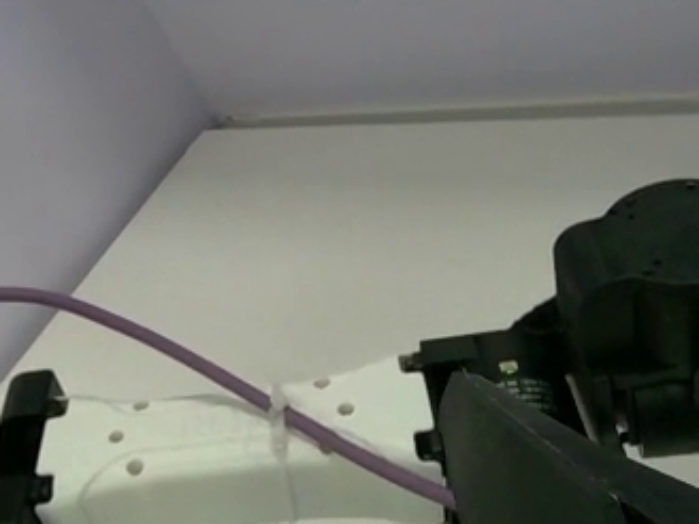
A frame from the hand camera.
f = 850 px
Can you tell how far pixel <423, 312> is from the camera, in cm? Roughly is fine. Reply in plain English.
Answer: The z-distance from the camera to pixel <423, 312> is 71cm.
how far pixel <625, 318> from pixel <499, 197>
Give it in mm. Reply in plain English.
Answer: The vector from pixel <625, 318> to pixel <499, 197> has a length of 460mm.
